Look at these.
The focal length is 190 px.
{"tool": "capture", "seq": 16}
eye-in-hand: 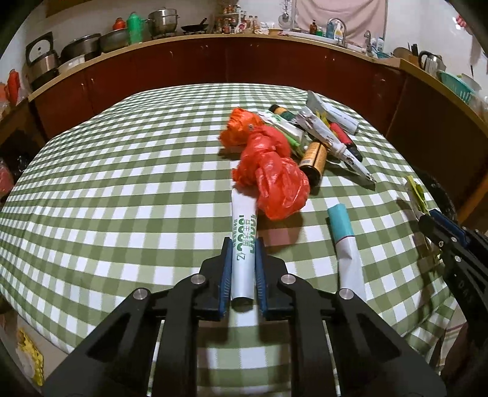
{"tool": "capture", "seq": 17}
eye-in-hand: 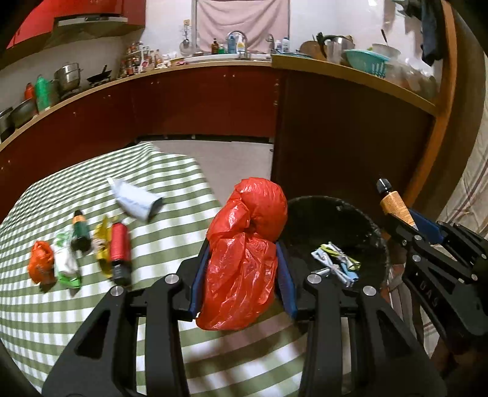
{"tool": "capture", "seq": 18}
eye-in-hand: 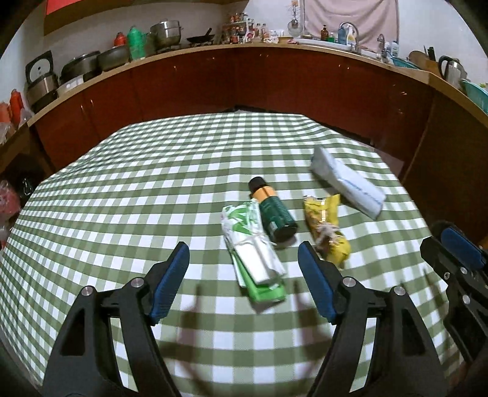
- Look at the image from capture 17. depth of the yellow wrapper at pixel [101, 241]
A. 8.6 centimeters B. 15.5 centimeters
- B
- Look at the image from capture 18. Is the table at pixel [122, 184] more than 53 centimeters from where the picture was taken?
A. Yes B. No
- B
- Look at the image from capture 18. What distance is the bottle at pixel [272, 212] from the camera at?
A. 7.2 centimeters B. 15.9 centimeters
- B
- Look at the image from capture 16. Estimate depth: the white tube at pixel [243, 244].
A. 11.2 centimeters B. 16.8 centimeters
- A
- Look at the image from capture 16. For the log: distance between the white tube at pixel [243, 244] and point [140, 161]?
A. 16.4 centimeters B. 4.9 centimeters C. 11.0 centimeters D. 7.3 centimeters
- A
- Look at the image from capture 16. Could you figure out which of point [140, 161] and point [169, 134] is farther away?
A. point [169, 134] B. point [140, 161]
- A
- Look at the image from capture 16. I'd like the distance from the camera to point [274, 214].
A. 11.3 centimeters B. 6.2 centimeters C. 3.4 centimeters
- A
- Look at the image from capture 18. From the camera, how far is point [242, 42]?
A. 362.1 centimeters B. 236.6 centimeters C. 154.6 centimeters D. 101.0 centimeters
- C
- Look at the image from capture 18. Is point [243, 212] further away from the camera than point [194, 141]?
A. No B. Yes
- A
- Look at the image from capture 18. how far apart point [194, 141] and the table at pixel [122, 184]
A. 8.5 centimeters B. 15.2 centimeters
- B
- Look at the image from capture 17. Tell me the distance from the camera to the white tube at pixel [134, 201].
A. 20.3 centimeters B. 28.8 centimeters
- A
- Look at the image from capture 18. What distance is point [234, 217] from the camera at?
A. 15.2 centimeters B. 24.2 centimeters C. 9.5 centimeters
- A
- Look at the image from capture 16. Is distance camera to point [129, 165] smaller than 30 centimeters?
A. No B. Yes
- B
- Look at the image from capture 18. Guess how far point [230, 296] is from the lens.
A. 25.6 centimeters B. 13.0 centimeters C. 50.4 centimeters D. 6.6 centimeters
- B
